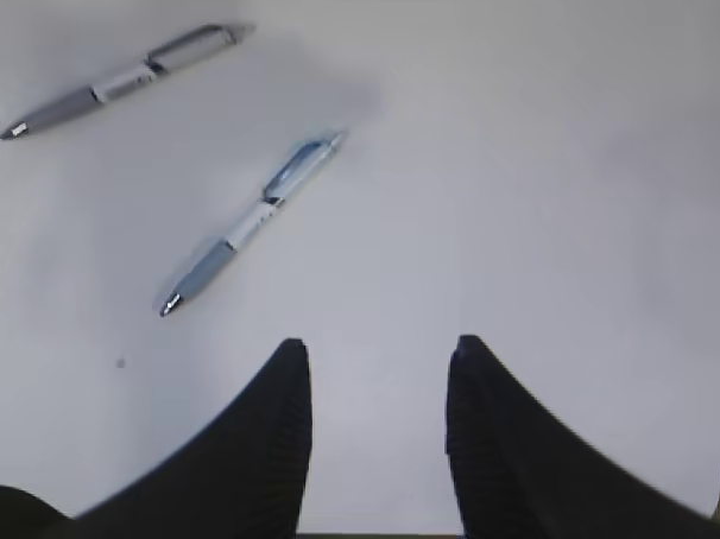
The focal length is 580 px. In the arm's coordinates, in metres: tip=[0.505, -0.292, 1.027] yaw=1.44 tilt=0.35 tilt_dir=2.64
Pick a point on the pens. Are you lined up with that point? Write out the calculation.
Pens: pixel (125, 78)
Going straight down, the gripper lands at: (318, 236)
Error right in the image: about -0.107 m
Error up in the image: about 0.090 m
Image right, in the arm's axes = (cos(yaw), sin(yaw)) = (cos(1.44), sin(1.44)) = (0.130, 0.991)
Image up, in the arm's axes = (-sin(yaw), cos(yaw)) = (-0.991, 0.130)
Move = error right * image right + error up * image up = -0.107 * (0.130, 0.991) + 0.090 * (-0.991, 0.130) = (-0.103, -0.094) m
Target = tip + move = (0.505, -0.292) + (-0.103, -0.094) = (0.402, -0.386) m
Length of the move = sqrt((-0.103)^2 + (-0.094)^2) = 0.139 m
Lined up (within 0.02 m)? 0.139 >= 0.02, so no
